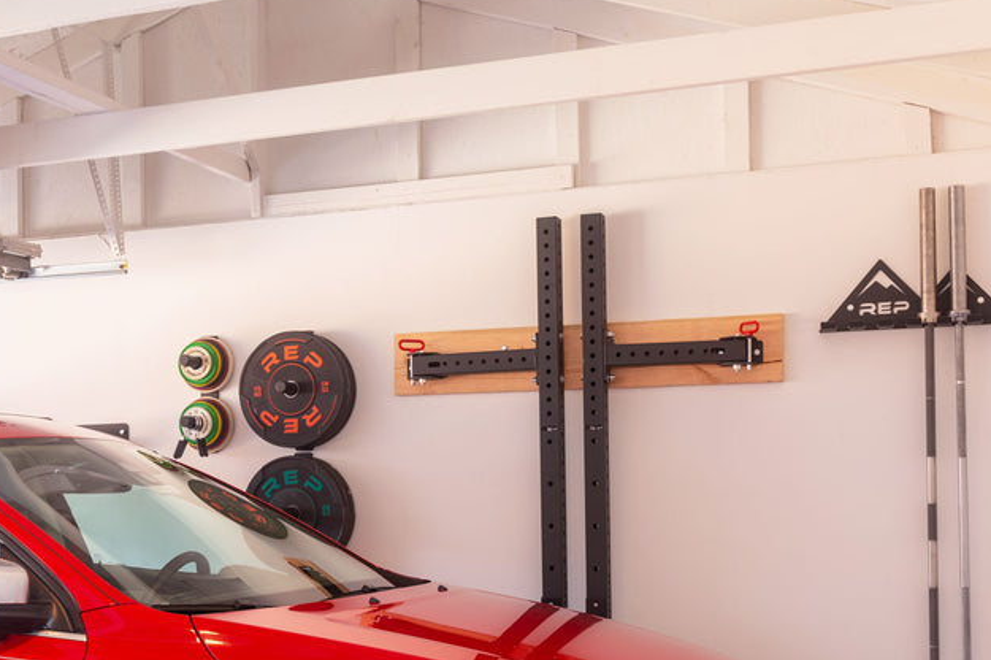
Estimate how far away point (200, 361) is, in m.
5.09
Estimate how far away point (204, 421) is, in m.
5.09
